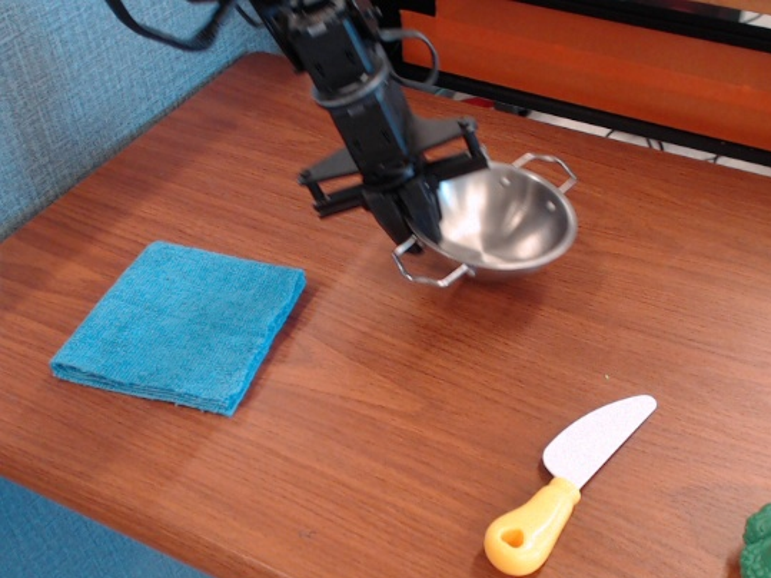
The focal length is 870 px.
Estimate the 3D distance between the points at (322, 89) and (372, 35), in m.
0.04
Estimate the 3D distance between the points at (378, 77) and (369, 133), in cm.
3.2
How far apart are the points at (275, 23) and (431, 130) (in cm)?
9.6
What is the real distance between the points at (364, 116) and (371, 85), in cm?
2.0
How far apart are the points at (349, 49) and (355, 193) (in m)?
0.09
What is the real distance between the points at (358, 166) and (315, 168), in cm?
2.9
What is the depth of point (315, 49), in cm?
40.7
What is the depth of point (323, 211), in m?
0.49
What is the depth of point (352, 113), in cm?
43.3
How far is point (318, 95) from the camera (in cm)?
43.0
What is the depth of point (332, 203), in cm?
48.3
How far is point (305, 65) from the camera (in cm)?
41.4
